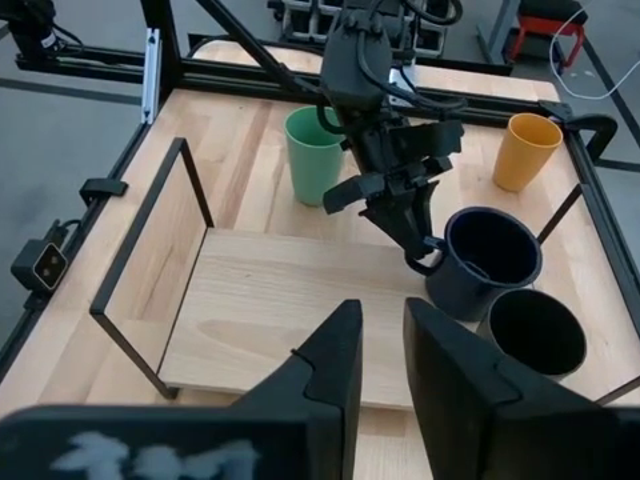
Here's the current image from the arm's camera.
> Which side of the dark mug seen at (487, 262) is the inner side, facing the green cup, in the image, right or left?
left
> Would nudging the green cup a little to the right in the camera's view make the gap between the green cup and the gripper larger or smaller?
smaller
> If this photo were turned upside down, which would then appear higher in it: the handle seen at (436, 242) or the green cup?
the handle
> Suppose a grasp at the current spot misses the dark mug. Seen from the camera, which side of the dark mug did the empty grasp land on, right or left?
left
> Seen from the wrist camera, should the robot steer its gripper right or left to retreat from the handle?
left
